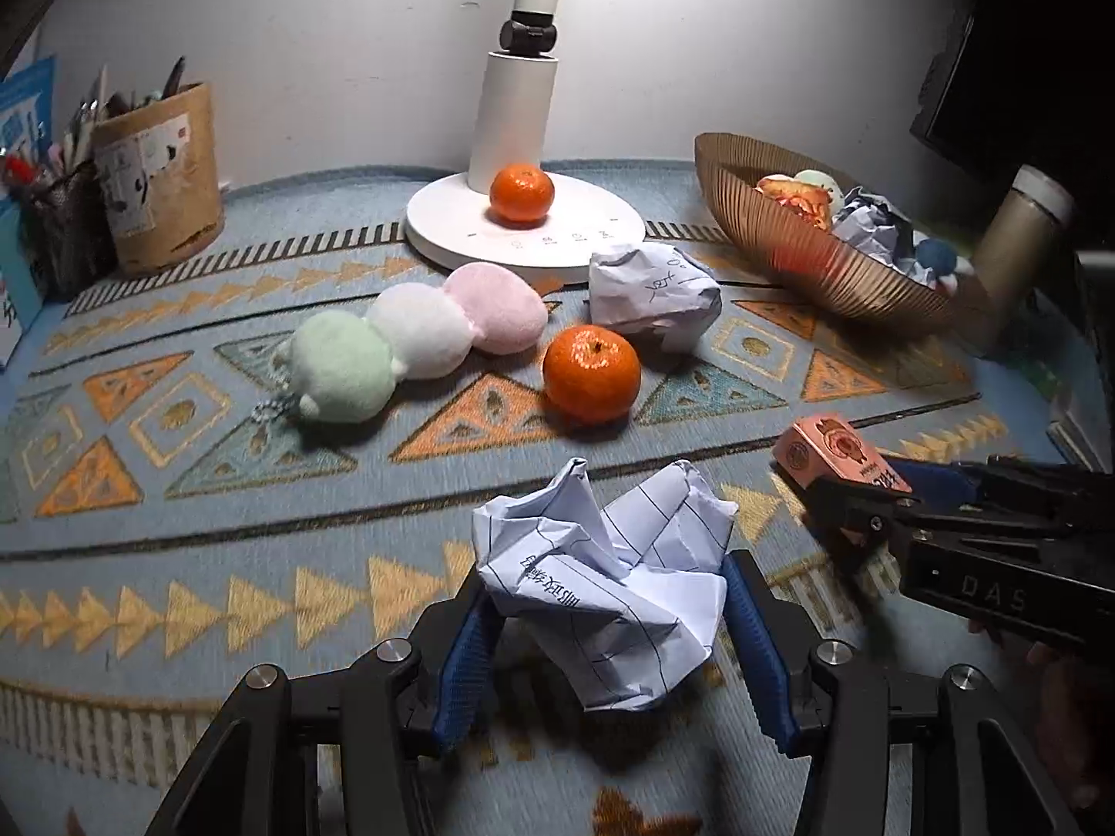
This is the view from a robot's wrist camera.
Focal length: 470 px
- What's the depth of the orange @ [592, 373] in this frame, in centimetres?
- 17 cm
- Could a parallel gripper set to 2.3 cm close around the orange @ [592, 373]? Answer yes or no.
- no
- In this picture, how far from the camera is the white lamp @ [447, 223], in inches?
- 10 in
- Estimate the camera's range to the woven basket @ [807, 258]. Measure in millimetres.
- 247 mm
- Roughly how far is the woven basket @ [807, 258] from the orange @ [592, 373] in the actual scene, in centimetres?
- 16 cm
